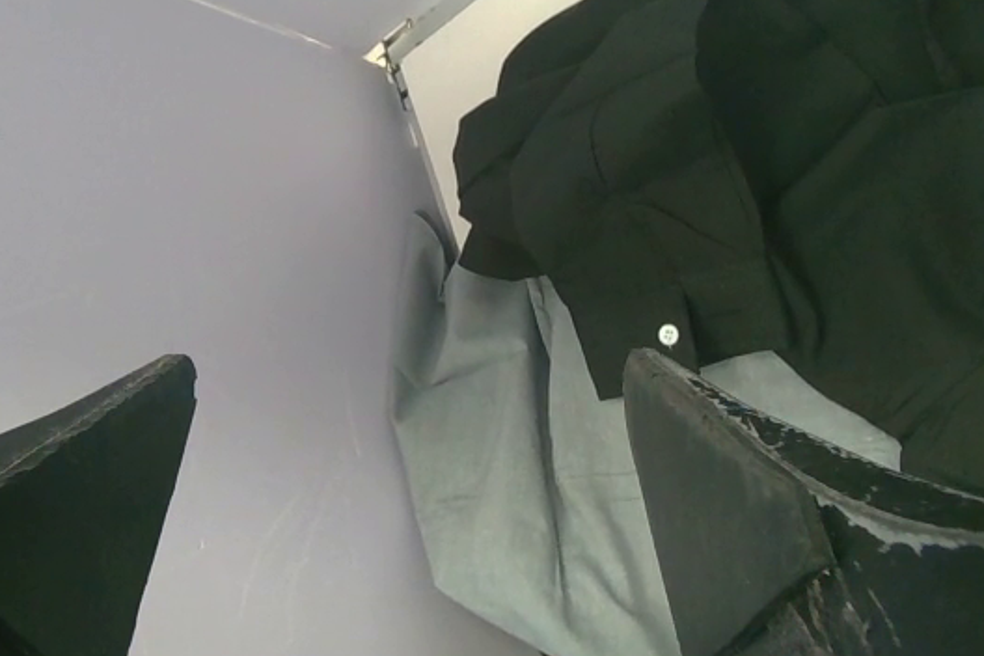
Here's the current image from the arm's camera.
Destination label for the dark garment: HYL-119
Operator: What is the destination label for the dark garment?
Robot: HYL-119
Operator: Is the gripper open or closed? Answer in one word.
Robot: Open
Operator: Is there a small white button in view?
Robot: Yes, there is.
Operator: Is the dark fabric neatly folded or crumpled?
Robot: Crumpled
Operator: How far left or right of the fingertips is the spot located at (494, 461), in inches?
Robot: right by 1.5 in
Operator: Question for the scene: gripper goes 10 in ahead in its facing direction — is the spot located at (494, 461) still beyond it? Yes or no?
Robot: no
